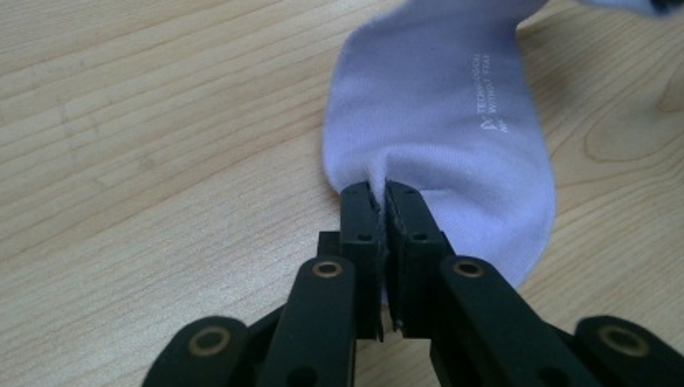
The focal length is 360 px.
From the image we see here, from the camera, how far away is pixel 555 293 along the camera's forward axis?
0.114 meters

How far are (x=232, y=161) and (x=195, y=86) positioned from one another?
0.036 metres

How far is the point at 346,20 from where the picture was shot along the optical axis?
153mm

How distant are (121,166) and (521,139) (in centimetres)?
13.3

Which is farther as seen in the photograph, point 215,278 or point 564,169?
point 564,169

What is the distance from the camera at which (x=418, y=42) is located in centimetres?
13.1

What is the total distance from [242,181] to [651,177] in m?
0.149

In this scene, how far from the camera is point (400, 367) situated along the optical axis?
10.3cm

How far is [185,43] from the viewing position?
14.3 cm

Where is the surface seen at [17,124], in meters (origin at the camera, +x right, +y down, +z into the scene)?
(-0.115, -0.024, 0.125)

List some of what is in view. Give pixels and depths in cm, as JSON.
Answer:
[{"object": "fabric", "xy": [453, 118], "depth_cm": 11.7}]

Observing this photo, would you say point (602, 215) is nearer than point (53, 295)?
No

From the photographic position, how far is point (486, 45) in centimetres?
13.5

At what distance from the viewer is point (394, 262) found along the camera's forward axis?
8.1 cm

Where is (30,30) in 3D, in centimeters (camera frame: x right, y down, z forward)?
(-12.4, -6.5, 14.1)

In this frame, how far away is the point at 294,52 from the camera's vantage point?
14.5 cm

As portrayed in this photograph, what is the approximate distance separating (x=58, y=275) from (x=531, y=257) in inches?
5.52

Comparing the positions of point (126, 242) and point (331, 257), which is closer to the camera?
point (331, 257)
